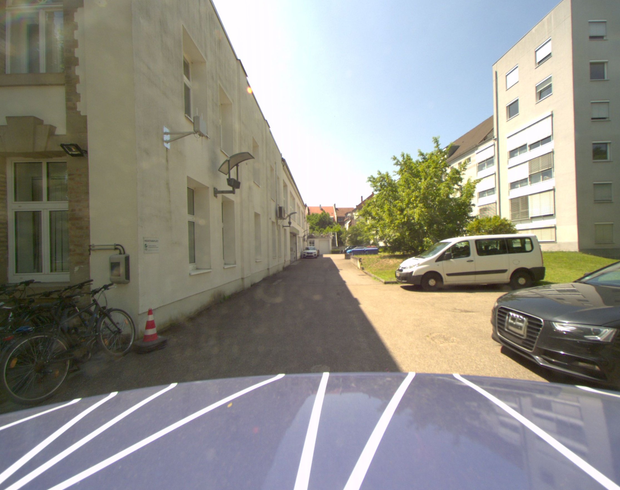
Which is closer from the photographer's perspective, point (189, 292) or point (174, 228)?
point (174, 228)

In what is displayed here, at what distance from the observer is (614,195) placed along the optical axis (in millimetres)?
17619

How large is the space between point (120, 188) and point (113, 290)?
165 centimetres

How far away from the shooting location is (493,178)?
25.8m

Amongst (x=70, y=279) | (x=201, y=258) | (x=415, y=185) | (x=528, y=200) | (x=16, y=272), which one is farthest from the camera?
(x=528, y=200)

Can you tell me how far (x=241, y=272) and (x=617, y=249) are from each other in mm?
26787

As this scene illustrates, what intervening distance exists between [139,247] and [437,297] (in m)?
8.10

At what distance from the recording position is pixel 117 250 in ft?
14.4

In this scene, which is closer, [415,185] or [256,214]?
[256,214]

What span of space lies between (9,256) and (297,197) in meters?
27.6

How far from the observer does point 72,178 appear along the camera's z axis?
454 centimetres

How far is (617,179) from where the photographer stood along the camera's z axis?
694 inches

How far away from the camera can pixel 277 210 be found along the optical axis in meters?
17.4

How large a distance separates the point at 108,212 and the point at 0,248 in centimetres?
226

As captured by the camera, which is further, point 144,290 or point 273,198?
point 273,198

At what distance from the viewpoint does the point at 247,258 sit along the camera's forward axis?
10.3 m

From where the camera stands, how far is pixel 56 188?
534 cm

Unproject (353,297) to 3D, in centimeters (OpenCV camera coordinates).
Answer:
(148, 178, 851)

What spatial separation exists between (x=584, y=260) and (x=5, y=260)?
2435cm

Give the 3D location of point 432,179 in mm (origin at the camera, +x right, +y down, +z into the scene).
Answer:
(9224, -4907, 18511)

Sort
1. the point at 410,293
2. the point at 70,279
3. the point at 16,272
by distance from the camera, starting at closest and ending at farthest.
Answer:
the point at 70,279
the point at 16,272
the point at 410,293

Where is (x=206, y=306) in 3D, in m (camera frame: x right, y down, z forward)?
(-2.71, 1.64, 6.90)

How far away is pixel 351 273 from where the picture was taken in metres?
16.8
